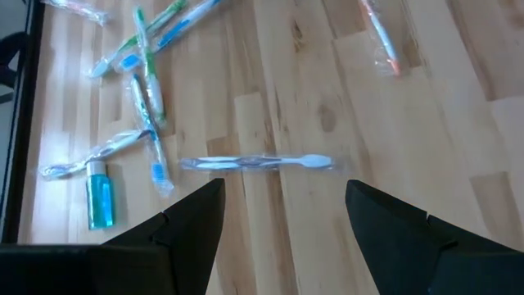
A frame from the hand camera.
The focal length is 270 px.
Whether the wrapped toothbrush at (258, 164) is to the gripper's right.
no

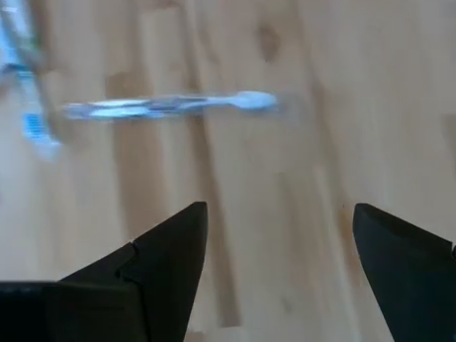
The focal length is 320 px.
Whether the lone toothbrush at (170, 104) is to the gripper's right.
no

